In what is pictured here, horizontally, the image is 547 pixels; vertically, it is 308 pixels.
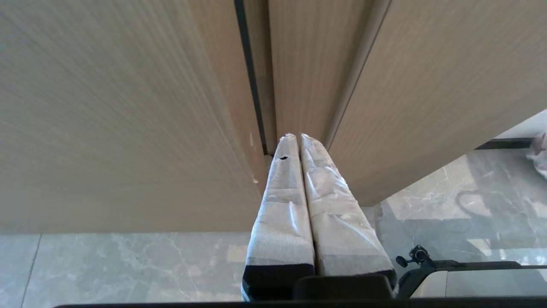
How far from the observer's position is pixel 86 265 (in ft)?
2.187

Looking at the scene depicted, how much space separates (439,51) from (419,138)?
0.145 meters

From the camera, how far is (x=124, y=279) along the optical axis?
65.5cm

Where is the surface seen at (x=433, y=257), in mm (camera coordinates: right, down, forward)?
(370, 229, 650)

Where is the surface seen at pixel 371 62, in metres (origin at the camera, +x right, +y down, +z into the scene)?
(0.059, -0.059, 0.171)

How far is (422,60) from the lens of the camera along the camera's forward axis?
0.172 meters

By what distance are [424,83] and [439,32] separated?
5.0 centimetres

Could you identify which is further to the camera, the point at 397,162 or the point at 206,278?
the point at 206,278

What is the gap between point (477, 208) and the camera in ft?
2.257

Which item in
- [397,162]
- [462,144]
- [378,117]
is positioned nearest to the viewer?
[378,117]

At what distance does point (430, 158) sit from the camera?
0.360 meters

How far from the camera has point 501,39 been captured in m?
0.157

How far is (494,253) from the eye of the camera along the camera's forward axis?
650mm

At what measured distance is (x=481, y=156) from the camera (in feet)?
2.403

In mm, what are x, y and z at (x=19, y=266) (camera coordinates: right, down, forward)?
(-613, 259, 671)

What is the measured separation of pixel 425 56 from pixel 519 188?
757mm

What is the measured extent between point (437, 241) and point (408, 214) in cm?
8.8

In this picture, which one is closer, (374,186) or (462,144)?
(462,144)

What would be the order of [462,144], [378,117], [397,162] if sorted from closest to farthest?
1. [378,117]
2. [462,144]
3. [397,162]

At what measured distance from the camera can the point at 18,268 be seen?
2.198ft

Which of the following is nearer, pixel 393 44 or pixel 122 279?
pixel 393 44

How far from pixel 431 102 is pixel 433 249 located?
566mm

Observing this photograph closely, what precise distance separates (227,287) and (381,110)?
563 millimetres
